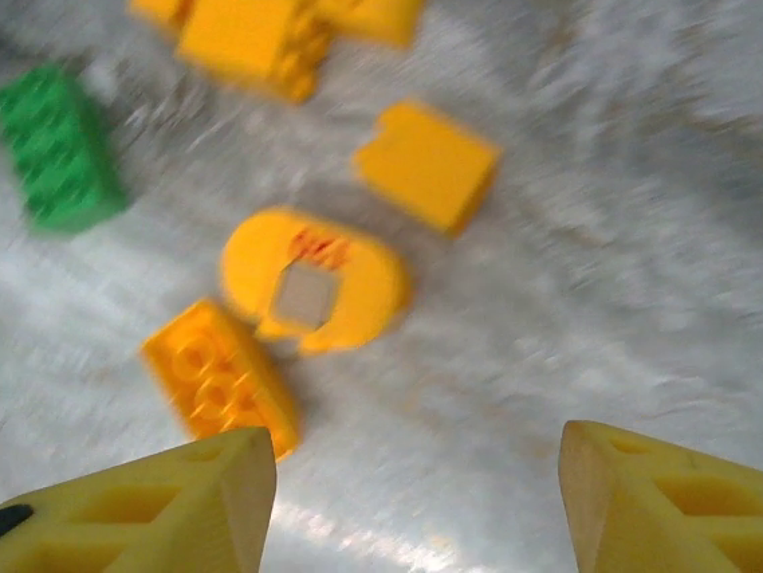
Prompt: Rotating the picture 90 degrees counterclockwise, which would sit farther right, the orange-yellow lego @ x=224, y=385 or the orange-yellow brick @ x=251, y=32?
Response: The orange-yellow lego

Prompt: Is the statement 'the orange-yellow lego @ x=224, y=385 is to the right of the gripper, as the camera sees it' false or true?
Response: False

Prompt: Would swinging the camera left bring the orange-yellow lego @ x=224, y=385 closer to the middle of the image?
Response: Yes

